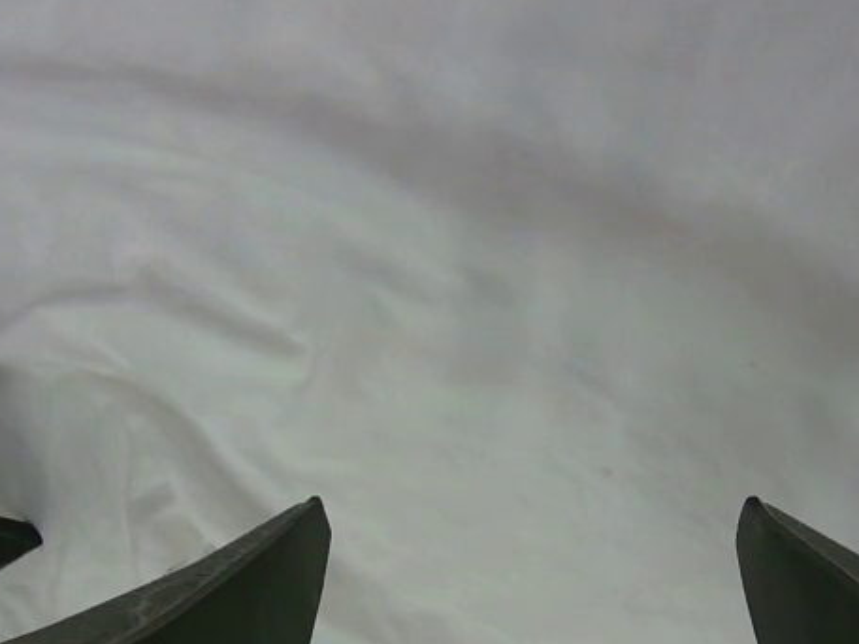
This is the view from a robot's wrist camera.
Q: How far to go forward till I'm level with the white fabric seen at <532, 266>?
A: 11.5 centimetres
